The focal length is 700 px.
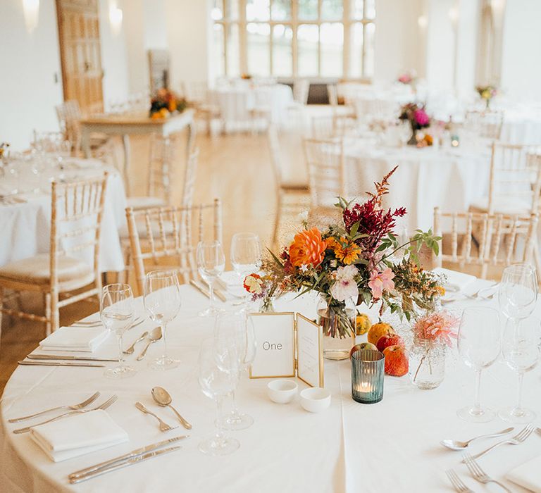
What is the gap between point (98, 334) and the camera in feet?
6.50

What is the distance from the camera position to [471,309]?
1.52 meters

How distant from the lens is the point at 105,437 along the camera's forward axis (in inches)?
56.5

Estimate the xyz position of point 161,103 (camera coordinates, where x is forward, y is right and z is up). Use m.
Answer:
(7.95, -1.24, 1.64)

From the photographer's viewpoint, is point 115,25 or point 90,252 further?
point 115,25

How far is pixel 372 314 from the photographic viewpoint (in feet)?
7.05

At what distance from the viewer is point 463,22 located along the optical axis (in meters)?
13.1

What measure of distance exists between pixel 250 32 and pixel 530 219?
1632 cm

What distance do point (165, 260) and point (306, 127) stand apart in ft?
32.8

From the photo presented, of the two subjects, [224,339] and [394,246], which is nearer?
[224,339]

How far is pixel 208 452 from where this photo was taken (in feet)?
4.59

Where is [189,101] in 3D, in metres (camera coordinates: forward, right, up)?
(14.16, -1.66, 2.94)

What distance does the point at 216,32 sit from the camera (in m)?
17.8

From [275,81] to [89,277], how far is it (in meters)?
14.4

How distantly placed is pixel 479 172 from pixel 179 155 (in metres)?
6.23

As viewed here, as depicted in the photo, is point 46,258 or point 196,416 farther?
point 46,258

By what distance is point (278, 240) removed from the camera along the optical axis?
1842 millimetres

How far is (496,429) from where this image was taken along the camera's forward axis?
149 centimetres

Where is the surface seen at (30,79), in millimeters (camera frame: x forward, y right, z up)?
(8898, -3067, 2130)

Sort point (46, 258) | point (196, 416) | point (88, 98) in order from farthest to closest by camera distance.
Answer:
point (88, 98) > point (46, 258) > point (196, 416)

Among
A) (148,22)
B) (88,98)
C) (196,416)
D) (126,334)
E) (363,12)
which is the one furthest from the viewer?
(363,12)

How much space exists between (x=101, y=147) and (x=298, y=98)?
897 centimetres

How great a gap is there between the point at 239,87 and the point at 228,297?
12504 mm
